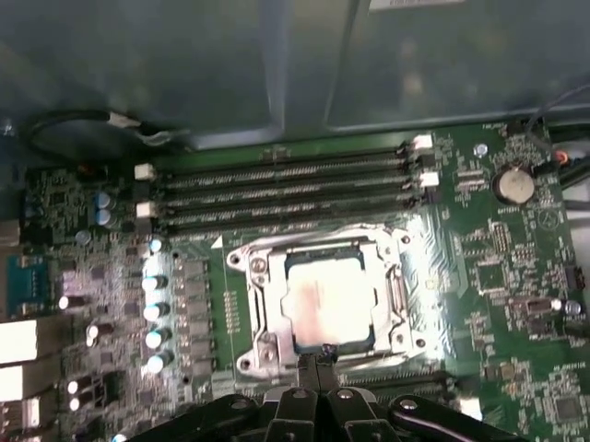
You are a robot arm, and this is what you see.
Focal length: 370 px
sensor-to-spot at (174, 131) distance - 189 mm.
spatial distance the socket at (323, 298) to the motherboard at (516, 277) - 111 mm.
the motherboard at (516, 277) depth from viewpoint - 204 mm.
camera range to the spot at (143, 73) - 134 mm.
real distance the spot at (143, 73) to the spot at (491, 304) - 205 mm.
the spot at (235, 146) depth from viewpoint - 210 mm.
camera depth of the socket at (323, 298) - 192 mm.
